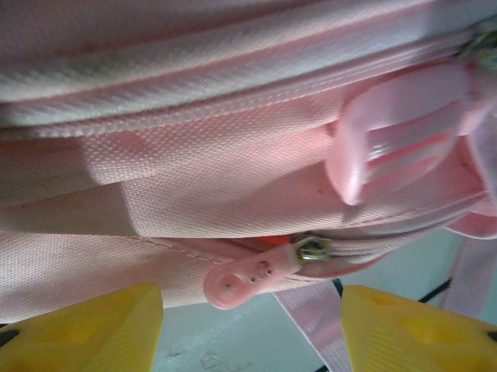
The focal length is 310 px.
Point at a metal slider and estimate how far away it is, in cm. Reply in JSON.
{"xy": [312, 249], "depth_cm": 10.0}
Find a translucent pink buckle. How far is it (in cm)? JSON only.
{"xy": [392, 132], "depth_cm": 6.9}
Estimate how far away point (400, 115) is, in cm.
6.9
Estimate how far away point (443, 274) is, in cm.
17.0
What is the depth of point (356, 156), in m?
0.07
